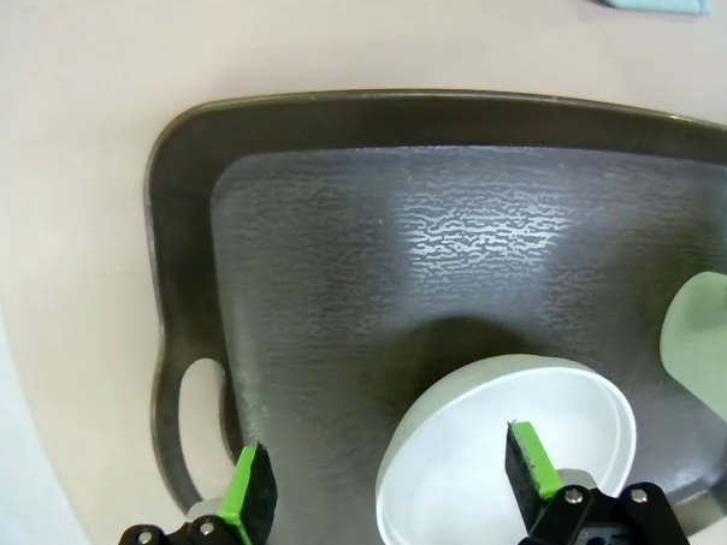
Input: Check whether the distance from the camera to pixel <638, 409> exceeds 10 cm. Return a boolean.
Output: True
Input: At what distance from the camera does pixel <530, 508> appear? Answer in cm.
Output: 10.4 cm.
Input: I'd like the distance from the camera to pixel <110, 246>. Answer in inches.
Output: 6.4 in.
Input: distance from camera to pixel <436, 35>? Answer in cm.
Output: 16.3 cm.
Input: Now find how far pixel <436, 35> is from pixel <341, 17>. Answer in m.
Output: 0.040 m.
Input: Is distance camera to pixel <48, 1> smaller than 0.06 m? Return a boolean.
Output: False
